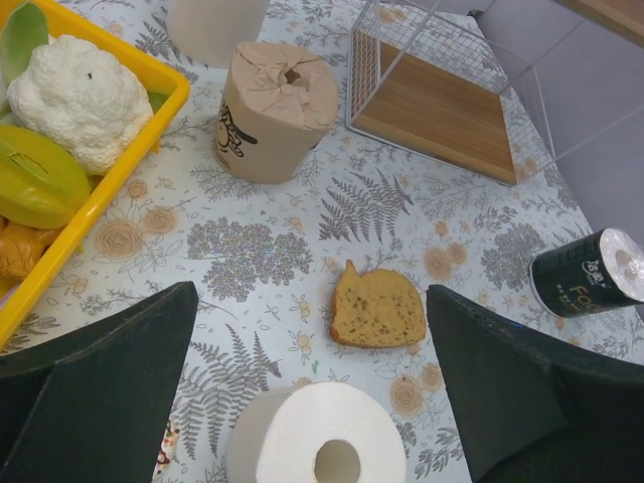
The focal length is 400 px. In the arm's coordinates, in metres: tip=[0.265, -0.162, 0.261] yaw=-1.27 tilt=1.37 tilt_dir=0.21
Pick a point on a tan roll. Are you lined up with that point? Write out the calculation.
Tan roll: at (278, 108)
Spot straight below the gripper: (200, 379)
Offset right in the picture: about 0.016 m
Offset up in the picture: about 0.212 m
Picture right, in the arm's axes = (cos(yaw), sin(yaw)) = (cos(-1.27), sin(-1.27)) = (0.296, -0.955)
Picture up, in the arm's axes = (-sin(yaw), cos(yaw)) = (0.955, 0.296)
Move = offset right * picture right + offset up * picture up = 0.016 * (0.296, -0.955) + 0.212 * (0.955, 0.296) = (0.207, 0.047) m
Target = tip + move = (0.265, -0.162) + (0.207, 0.047) = (0.472, -0.115) m
Distance to move = sqrt(0.207^2 + 0.047^2) = 0.212 m
Lined up (within 0.02 m)? 0.212 >= 0.02, so no
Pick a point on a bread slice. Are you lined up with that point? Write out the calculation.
Bread slice: at (378, 312)
Spot straight below the gripper: (200, 379)
Offset right in the picture: about 0.168 m
Offset up in the picture: about 0.075 m
Picture right, in the arm's axes = (cos(yaw), sin(yaw)) = (cos(-1.27), sin(-1.27)) = (0.296, -0.955)
Picture up, in the arm's axes = (-sin(yaw), cos(yaw)) = (0.955, 0.296)
Move = offset right * picture right + offset up * picture up = 0.168 * (0.296, -0.955) + 0.075 * (0.955, 0.296) = (0.121, -0.138) m
Target = tip + move = (0.265, -0.162) + (0.121, -0.138) = (0.386, -0.300) m
Distance to move = sqrt(0.121^2 + (-0.138)^2) = 0.184 m
Lined up (within 0.02 m)? 0.184 >= 0.02, so no
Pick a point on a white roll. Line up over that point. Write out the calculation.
White roll: at (323, 432)
Spot straight below the gripper: (200, 379)
Offset right in the picture: about 0.071 m
Offset up in the picture: about -0.043 m
Picture right, in the arm's axes = (cos(yaw), sin(yaw)) = (cos(-1.27), sin(-1.27)) = (0.296, -0.955)
Picture up, in the arm's axes = (-sin(yaw), cos(yaw)) = (0.955, 0.296)
Move = offset right * picture right + offset up * picture up = 0.071 * (0.296, -0.955) + (-0.043) * (0.955, 0.296) = (-0.020, -0.081) m
Target = tip + move = (0.265, -0.162) + (-0.020, -0.081) = (0.245, -0.243) m
Distance to move = sqrt((-0.020)^2 + (-0.081)^2) = 0.083 m
Lined up already (within 0.02 m)? 0.083 >= 0.02, so no
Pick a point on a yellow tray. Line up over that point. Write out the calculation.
Yellow tray: at (155, 74)
Spot straight below the gripper: (200, 379)
Offset right in the picture: about -0.091 m
Offset up in the picture: about 0.263 m
Picture right, in the arm's axes = (cos(yaw), sin(yaw)) = (cos(-1.27), sin(-1.27)) = (0.296, -0.955)
Picture up, in the arm's axes = (-sin(yaw), cos(yaw)) = (0.955, 0.296)
Move = offset right * picture right + offset up * picture up = -0.091 * (0.296, -0.955) + 0.263 * (0.955, 0.296) = (0.224, 0.165) m
Target = tip + move = (0.265, -0.162) + (0.224, 0.165) = (0.489, 0.003) m
Distance to move = sqrt(0.224^2 + 0.165^2) = 0.278 m
Lined up already (within 0.02 m)? 0.278 >= 0.02, so no
